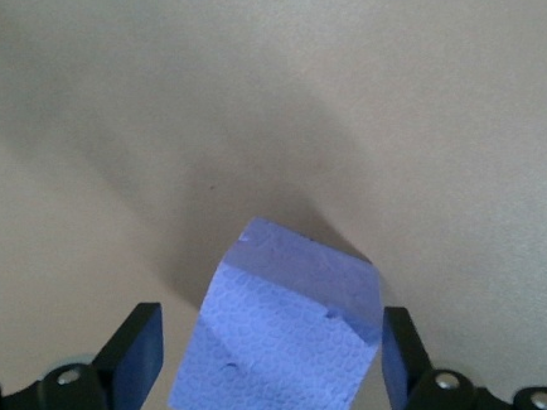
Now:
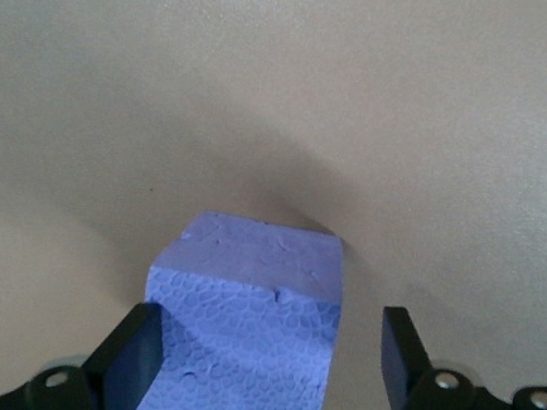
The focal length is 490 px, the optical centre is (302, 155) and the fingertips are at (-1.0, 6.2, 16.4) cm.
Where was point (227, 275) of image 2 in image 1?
[287, 284]
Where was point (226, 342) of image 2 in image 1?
[272, 344]
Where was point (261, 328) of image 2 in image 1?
[308, 338]
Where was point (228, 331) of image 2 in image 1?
[277, 334]
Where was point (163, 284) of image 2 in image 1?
[229, 281]
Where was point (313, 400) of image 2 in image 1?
out of view
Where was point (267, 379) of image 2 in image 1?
[302, 383]
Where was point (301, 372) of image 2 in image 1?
[333, 384]
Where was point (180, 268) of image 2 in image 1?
[246, 269]
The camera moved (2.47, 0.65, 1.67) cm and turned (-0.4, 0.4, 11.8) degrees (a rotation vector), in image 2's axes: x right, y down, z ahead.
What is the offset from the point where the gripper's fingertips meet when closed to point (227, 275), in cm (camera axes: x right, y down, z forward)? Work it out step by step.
In image 1: (287, 284)
Lens distortion: small
With the camera's turn undone = (287, 284) rotated by (0.4, -0.4, -11.8) degrees = (310, 281)
Shift in x = 310 - 227 = 83 px
Pixels from centre = 310 - 302 = 8 px
Depth = (focal length · move right - pixels from centre · move ahead) / shift = (490 · 2.47 - 8 · 1.67) / 83 = (1210.3 - 13.36) / 83 = 1196.94 / 83 = 14.4 cm
Right of the camera = (x - centre x) · depth / focal length = (227 - 302) · 14.4 / 490 = -2.2 cm
Down from the camera = (y - centre y) · depth / focal length = (275 - 155) · 14.4 / 490 = 3.5 cm
From the fingertips = (right, down, depth) - fingertips = (-2.2, 3.5, 14.4) - (-1.0, 6.2, 16.4) = (-1.2, -2.7, -2.0) cm
Between the fingers? no
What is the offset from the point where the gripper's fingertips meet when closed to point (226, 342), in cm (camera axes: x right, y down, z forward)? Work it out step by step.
In image 1: (272, 344)
Lens distortion: small
With the camera's turn undone = (272, 344) rotated by (0.4, -0.4, -11.8) degrees = (308, 343)
Shift in x = 308 - 226 = 82 px
Pixels from centre = 308 - 302 = 6 px
Depth = (focal length · move right - pixels from centre · move ahead) / shift = (490 · 2.47 - 6 · 1.67) / 82 = (1210.3 - 10.02) / 82 = 1200.28 / 82 = 14.6 cm
Right of the camera = (x - centre x) · depth / focal length = (226 - 302) · 14.6 / 490 = -2.3 cm
Down from the camera = (y - centre y) · depth / focal length = (342 - 155) · 14.6 / 490 = 5.6 cm
From the fingertips = (right, down, depth) - fingertips = (-2.3, 5.6, 14.6) - (-1.0, 6.2, 16.4) = (-1.3, -0.6, -1.8) cm
Between the fingers? yes
